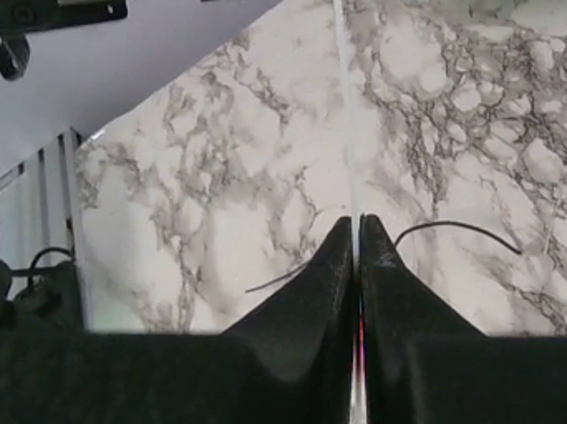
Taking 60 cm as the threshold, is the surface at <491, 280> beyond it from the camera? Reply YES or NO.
NO
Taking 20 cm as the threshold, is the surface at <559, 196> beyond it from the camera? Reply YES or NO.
YES
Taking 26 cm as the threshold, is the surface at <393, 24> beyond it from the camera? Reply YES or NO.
YES
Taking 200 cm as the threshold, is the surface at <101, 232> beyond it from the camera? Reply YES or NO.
NO
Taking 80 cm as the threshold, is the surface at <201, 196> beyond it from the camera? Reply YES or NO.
NO
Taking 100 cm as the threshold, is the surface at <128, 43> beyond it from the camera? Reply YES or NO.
NO
